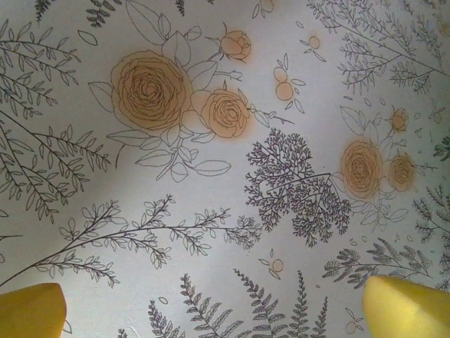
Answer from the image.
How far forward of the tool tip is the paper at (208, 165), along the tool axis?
Approximately 0.076 metres.
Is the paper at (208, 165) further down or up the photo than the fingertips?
Up.
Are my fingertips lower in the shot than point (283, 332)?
No.
